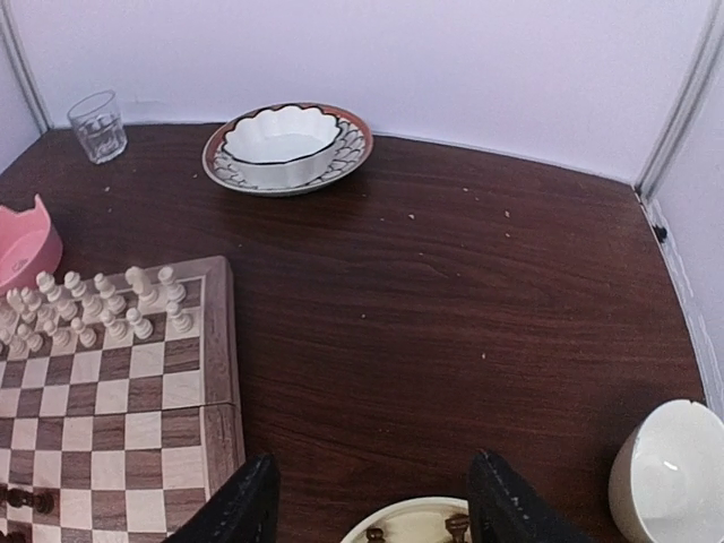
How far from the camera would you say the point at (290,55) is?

47.3 cm

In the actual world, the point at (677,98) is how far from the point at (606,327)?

37.4 cm

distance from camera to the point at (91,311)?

27.7 cm

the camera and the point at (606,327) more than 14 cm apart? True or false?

true

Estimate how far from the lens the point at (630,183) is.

50.4 cm

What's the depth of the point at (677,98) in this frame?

38.9 cm

